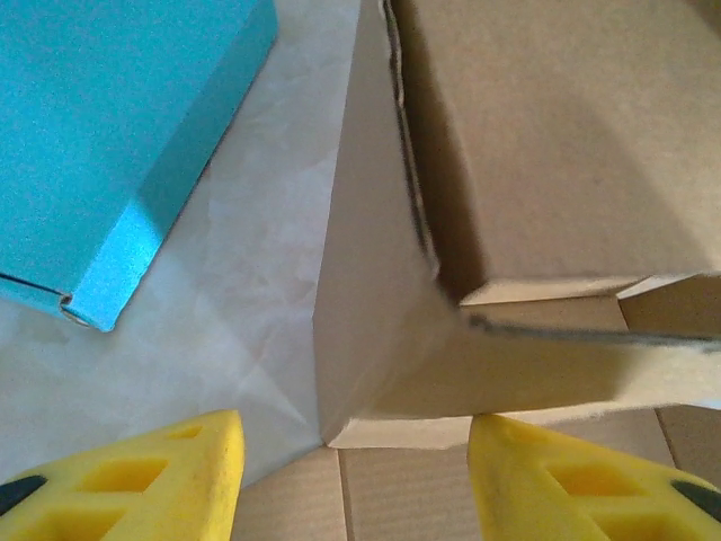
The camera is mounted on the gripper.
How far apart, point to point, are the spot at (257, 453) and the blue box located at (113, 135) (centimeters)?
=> I get 14.1 cm.
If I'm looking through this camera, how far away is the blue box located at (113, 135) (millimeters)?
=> Roughly 182 mm.
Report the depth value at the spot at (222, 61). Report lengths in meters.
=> Maybe 0.209 m.
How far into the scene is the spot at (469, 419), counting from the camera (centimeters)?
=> Depth: 10.3 cm.
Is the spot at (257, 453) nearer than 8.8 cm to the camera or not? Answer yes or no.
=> No.
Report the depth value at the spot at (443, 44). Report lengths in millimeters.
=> About 47 mm from the camera.
